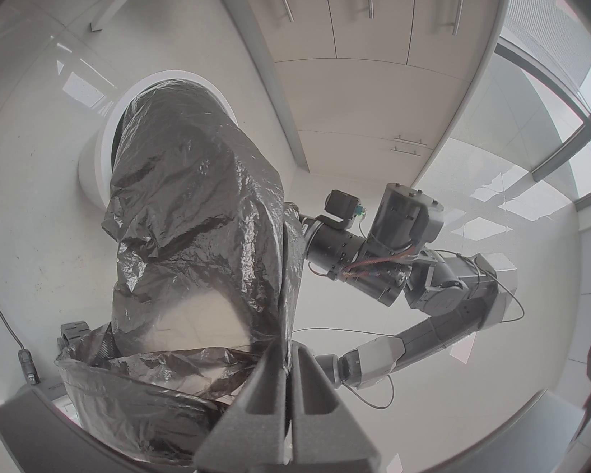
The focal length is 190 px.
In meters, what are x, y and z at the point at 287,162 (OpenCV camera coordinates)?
(-0.050, -0.468, 1.140)

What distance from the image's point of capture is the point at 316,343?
0.96 meters

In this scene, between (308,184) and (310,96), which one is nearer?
(310,96)

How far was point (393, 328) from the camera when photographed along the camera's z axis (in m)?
0.89

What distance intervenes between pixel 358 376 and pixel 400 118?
2.859 ft

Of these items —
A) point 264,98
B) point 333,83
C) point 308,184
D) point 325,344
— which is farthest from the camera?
point 308,184

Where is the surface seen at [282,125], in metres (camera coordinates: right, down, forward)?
(-0.068, -0.616, 0.946)

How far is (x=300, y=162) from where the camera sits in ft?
4.19

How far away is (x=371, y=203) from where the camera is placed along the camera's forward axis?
1126 millimetres

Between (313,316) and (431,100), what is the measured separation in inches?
44.53

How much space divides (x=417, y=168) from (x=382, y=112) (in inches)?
15.49

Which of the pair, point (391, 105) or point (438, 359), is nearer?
point (391, 105)

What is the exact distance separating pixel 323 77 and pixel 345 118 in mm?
213

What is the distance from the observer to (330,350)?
93.3 cm

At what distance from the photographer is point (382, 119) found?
2.162ft

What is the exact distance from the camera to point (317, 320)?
1.00 metres

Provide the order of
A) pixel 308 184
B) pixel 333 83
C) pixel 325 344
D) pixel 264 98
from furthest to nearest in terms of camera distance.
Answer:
pixel 308 184, pixel 325 344, pixel 264 98, pixel 333 83

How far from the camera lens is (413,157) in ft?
2.61

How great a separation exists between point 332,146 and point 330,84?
0.38m

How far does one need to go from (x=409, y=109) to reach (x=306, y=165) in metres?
0.81

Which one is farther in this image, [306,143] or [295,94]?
[306,143]

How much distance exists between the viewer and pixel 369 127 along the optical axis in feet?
2.38

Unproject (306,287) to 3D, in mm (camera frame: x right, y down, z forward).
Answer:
(63, 296, 1057)
